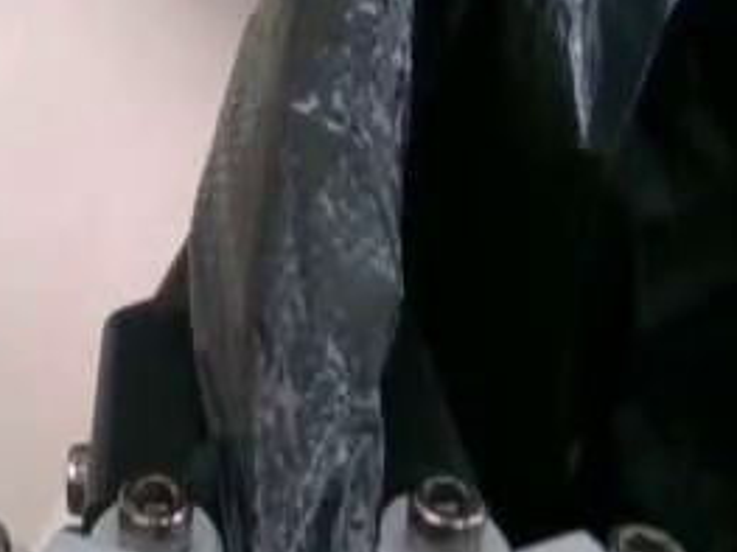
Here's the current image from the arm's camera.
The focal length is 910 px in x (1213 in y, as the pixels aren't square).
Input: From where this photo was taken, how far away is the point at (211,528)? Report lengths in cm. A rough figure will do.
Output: 9cm.
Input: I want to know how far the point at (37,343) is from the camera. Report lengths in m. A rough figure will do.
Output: 0.42m.
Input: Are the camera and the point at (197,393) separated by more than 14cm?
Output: Nope.
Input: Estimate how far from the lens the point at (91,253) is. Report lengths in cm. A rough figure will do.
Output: 41cm.
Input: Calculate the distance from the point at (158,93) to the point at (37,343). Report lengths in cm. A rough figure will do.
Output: 11cm.
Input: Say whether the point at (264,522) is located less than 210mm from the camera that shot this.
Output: Yep.
